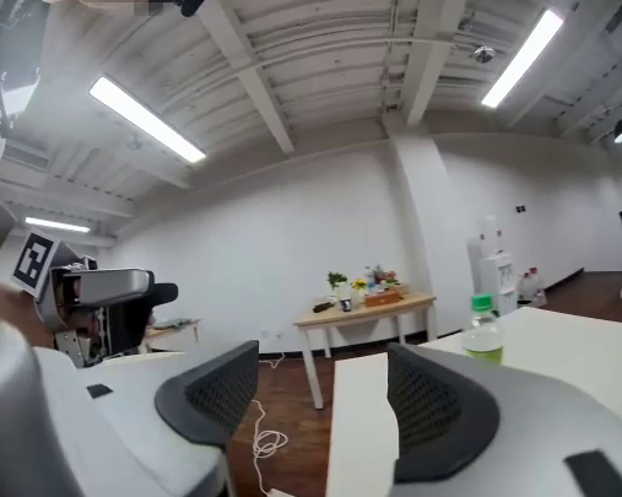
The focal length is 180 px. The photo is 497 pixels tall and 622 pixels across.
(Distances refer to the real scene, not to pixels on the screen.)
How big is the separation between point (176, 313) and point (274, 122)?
10.255ft

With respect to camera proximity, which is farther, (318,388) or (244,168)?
(244,168)

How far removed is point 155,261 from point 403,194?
4.066 meters

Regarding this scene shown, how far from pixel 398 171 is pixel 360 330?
209.1cm

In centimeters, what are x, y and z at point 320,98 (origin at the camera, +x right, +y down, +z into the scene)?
(9.6, -176.9, 185.0)

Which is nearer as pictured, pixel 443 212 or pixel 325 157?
pixel 443 212

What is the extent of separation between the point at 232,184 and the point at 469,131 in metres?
3.671

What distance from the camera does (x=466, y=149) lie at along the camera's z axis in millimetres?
2050

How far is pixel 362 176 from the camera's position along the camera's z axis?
2.256 metres

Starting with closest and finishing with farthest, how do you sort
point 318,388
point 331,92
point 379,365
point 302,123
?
1. point 379,365
2. point 318,388
3. point 331,92
4. point 302,123

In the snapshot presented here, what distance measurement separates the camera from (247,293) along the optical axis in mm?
2400

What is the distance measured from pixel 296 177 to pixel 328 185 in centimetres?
45.1

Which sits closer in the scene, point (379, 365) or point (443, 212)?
point (379, 365)

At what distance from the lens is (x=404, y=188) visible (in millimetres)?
2075

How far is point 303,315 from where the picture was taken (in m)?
1.424

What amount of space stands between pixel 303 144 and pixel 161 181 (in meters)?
2.494

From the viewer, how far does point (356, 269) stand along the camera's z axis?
2.190 m

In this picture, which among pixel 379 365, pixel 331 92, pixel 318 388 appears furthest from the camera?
pixel 331 92

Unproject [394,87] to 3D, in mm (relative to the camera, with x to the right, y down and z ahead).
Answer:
(977, -1951, 1704)

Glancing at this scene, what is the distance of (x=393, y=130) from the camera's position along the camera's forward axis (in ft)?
6.651

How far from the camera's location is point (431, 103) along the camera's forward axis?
6.399ft

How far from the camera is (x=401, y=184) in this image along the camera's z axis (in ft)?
7.030

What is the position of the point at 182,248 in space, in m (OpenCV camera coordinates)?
(-2.055, -0.005, 2.658)
